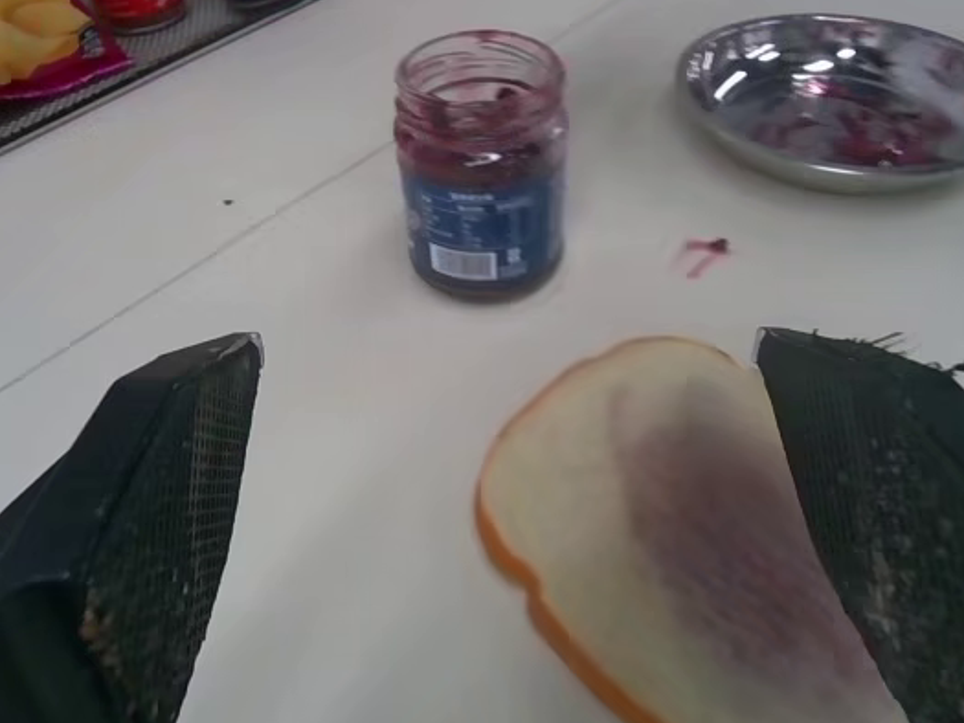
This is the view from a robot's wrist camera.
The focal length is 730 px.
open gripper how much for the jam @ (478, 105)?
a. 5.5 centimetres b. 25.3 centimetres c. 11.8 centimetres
a
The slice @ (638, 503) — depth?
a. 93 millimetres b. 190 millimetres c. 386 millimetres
b
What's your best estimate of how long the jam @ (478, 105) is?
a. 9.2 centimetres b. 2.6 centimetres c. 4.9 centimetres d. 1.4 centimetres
a
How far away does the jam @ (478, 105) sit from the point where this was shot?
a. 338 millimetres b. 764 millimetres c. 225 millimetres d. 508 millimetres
c
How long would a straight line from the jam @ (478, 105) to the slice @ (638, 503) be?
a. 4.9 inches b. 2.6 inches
a
